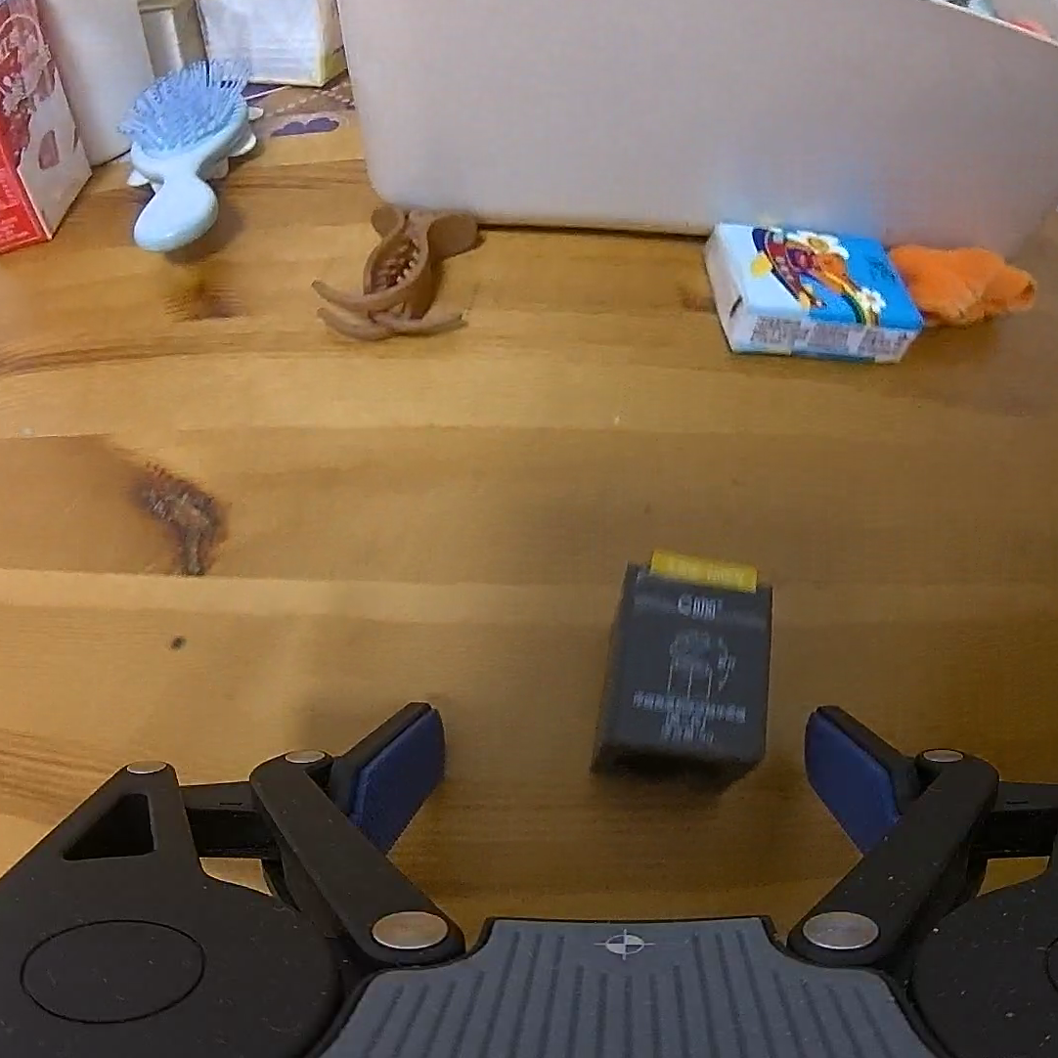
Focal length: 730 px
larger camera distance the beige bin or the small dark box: The beige bin
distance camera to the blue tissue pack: 22.0 cm
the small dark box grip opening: 3.3 cm
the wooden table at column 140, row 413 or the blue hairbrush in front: The wooden table
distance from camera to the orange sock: 23.6 cm
